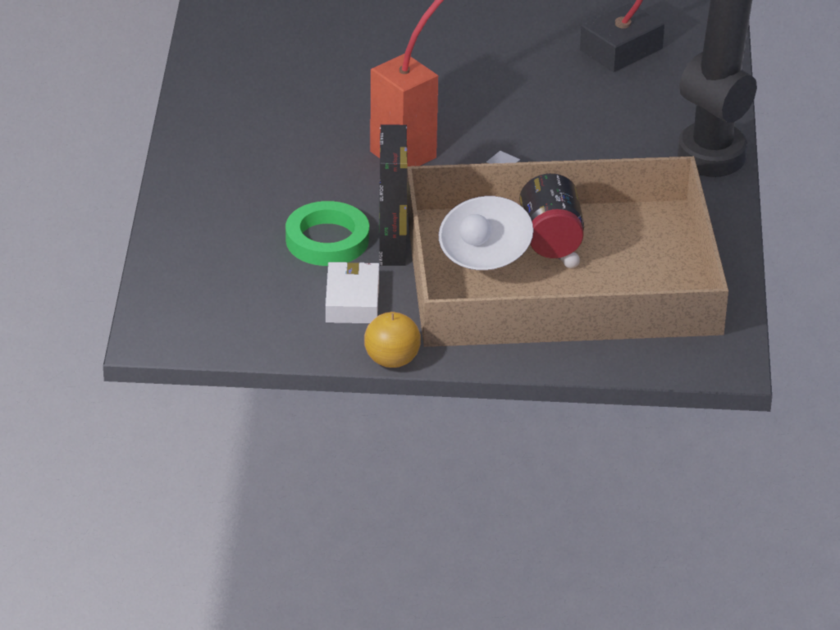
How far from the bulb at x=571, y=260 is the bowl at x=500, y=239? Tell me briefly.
Around 0.1 meters.
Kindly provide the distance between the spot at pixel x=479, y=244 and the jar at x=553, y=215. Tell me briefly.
Looks like 0.1 meters.
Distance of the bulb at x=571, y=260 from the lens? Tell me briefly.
4.0 meters, roughly.
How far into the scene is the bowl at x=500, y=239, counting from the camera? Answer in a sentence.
Its depth is about 4.0 meters.
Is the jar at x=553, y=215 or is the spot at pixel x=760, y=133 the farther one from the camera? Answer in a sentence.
I'd go with the spot at pixel x=760, y=133.
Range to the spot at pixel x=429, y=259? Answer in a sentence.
That's 4.1 meters.
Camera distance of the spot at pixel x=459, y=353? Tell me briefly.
Close to 3.9 meters.
